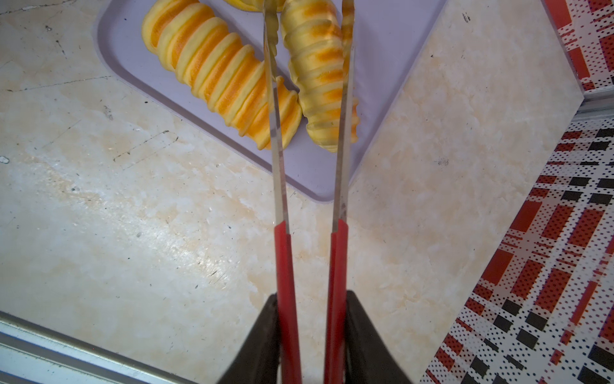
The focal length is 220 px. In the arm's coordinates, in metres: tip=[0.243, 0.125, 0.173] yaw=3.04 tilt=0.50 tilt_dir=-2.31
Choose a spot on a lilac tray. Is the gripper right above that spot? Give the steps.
Lilac tray: at (393, 27)
Where the gripper would land: (264, 224)
Offset right in the image ~ 0.156 m
Offset up in the image ~ 0.222 m
Image right, in the arm's axes = (cos(yaw), sin(yaw)) = (cos(3.04), sin(3.04)) = (-0.995, 0.101)
Image up, in the arm's axes = (-sin(yaw), cos(yaw)) = (-0.101, -0.995)
Move = offset right * image right + offset up * image up = 0.156 * (-0.995, 0.101) + 0.222 * (-0.101, -0.995) = (-0.178, -0.205) m
Target = tip + move = (0.243, 0.125) + (-0.178, -0.205) = (0.065, -0.080) m
Distance to move = sqrt((-0.178)**2 + (-0.205)**2) = 0.271 m
Lined up (within 0.02 m)? 0.271 >= 0.02, so no
